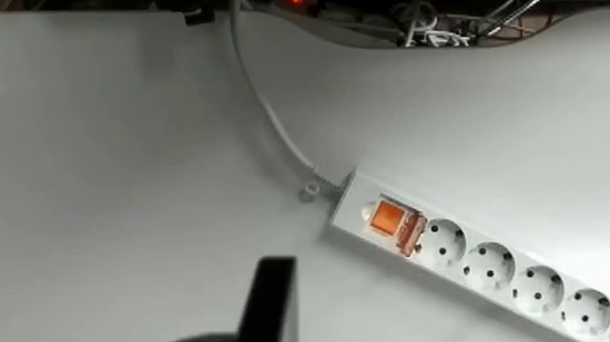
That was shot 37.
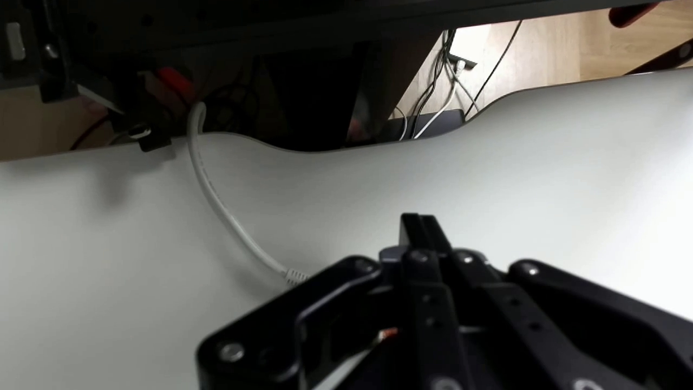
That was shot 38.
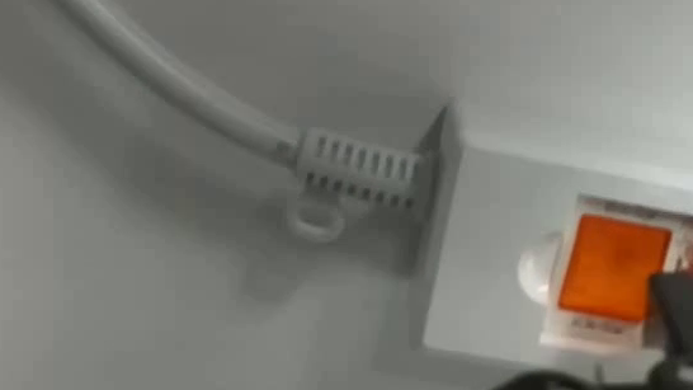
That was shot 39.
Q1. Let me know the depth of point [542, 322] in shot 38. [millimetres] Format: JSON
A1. {"result_mm": 90}

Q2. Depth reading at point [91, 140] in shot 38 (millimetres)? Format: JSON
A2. {"result_mm": 1050}

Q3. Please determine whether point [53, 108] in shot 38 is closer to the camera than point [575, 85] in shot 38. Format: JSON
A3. {"result": false}

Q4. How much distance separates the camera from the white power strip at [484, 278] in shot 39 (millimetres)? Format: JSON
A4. {"result_mm": 191}

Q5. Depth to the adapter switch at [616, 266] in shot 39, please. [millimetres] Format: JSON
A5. {"result_mm": 191}

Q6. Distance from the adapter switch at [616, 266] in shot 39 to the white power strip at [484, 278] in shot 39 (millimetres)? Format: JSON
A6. {"result_mm": 29}

